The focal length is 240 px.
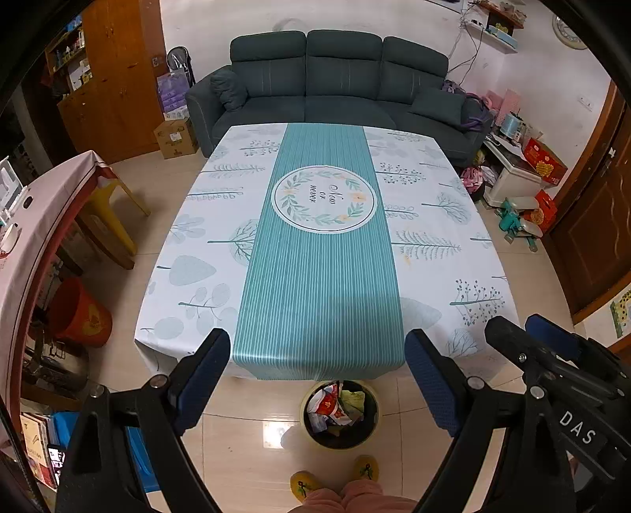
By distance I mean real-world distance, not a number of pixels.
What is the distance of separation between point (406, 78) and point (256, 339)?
2.031m

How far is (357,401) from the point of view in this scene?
690 millimetres

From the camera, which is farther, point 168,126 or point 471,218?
point 168,126

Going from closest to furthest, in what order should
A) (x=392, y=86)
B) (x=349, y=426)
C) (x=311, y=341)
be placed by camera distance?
(x=311, y=341), (x=349, y=426), (x=392, y=86)

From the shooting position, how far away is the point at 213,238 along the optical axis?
0.389 m

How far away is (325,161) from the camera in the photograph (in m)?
0.518

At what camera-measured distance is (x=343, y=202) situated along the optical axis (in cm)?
44.2

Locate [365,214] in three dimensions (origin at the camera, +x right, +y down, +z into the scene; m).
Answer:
(0.093, -0.096, 0.427)

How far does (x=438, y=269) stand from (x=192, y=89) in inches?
62.22

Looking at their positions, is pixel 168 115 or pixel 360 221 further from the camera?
pixel 168 115

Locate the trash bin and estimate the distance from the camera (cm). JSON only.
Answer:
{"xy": [340, 414], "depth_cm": 65.7}

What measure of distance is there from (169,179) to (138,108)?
0.878 metres

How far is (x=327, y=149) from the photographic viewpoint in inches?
21.64

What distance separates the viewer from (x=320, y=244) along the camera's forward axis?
388mm

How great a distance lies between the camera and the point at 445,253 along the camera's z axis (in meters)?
0.386

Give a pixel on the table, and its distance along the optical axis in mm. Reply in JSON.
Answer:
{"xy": [205, 252], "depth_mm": 374}

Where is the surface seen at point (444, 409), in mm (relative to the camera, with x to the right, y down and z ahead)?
(45, 49, 65)

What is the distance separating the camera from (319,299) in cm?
33.6

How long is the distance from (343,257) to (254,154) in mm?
359
